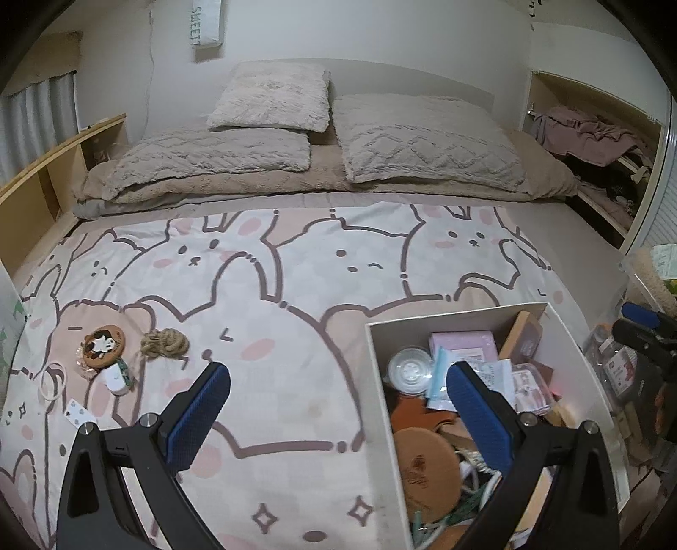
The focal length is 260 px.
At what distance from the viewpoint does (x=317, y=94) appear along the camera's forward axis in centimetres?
66.8

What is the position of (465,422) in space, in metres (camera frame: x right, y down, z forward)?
(0.052, 0.053, 0.085)

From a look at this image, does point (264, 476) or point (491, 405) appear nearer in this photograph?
point (491, 405)

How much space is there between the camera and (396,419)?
23.5cm

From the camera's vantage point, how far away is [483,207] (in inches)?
25.18

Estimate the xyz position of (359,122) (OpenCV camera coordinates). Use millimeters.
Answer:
(73, -533, 704)

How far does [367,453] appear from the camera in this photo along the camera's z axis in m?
0.24

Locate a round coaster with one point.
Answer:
(104, 346)

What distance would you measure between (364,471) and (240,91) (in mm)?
972

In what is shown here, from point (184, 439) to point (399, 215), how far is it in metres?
0.59

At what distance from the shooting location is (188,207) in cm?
60.3

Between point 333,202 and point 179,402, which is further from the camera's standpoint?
point 333,202

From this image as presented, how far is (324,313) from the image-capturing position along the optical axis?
0.38 metres

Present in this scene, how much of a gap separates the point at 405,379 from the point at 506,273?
14.66 inches

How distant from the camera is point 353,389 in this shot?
0.994 ft

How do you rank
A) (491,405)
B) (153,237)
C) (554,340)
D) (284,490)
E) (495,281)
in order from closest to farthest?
(491,405)
(284,490)
(554,340)
(495,281)
(153,237)

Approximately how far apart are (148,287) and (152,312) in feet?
0.23

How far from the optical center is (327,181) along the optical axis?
2.199 ft

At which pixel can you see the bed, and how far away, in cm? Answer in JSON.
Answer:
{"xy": [296, 305], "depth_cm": 39.2}

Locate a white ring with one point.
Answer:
(52,380)
